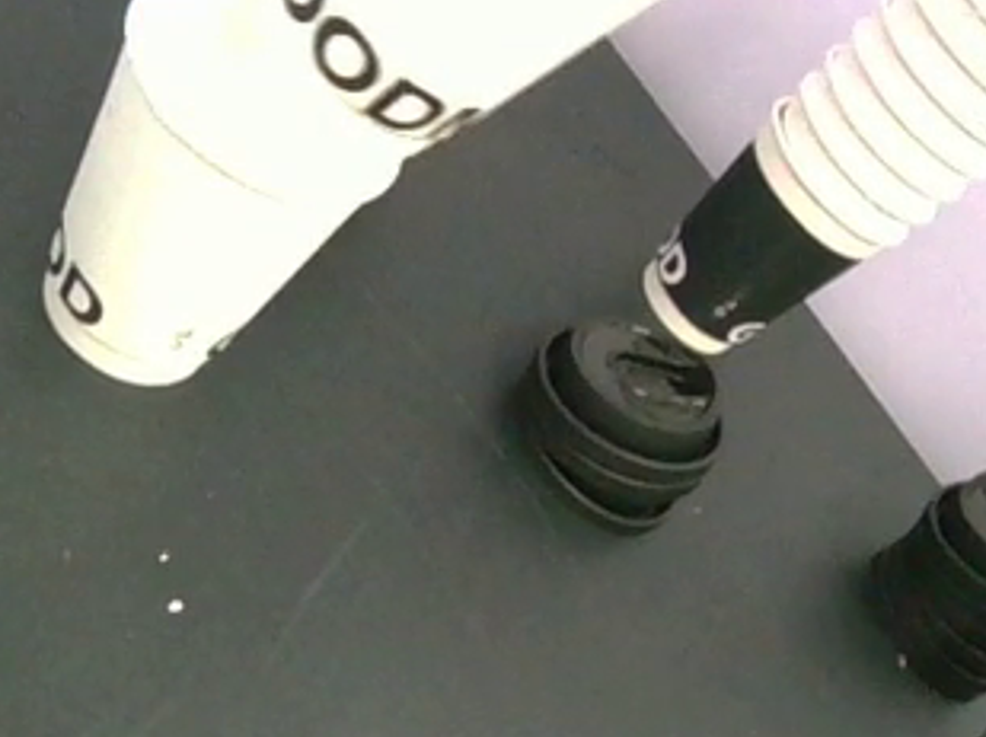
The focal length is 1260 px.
| the cup at <228, 170>_width | 7.4 cm. |
